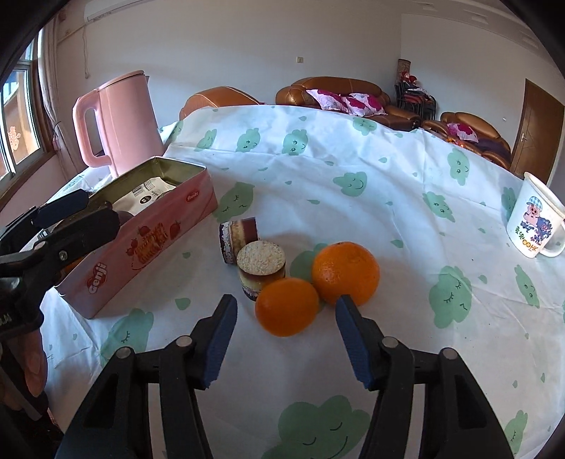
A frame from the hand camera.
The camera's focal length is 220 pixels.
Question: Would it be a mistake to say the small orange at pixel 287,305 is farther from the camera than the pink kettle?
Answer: yes

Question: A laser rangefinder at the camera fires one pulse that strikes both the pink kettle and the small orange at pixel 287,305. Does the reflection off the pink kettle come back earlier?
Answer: no

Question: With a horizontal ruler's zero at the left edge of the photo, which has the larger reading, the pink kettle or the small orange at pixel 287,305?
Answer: the small orange

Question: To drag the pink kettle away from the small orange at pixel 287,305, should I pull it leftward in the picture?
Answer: yes

